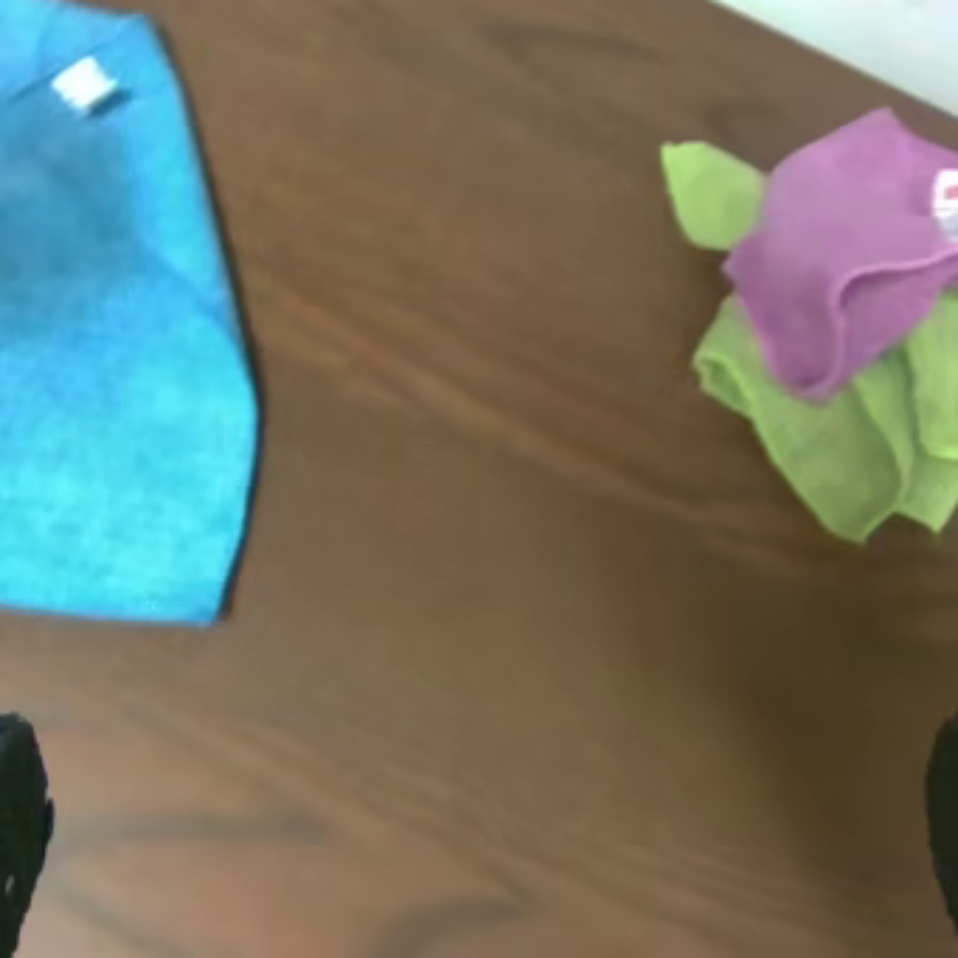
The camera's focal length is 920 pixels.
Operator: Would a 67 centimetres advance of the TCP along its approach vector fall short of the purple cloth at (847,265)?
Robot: Nope
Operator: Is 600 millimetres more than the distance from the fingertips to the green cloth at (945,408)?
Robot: Yep
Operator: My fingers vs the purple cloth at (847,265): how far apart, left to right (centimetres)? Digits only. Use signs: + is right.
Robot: 16.8
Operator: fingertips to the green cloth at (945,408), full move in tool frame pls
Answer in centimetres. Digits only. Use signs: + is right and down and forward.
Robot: (23.3, 9.8, 34.9)
